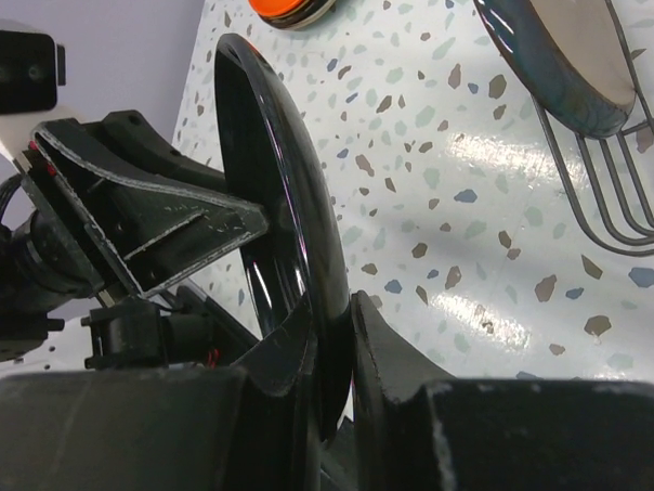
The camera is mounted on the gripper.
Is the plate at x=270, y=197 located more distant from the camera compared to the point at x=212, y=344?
Nope
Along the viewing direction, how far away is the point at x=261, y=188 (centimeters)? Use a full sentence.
The point at x=261, y=188 appears at a camera distance of 20.4 cm.
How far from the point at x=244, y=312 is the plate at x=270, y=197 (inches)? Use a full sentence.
As the crow flies, the plate at x=270, y=197 to the point at x=244, y=312 is 14.4 in.
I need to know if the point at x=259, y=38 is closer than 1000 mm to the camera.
Yep
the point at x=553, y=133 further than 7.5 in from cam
Yep
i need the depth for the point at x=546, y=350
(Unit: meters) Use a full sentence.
From where the picture was taken, the point at x=546, y=350 is about 0.290 m away.
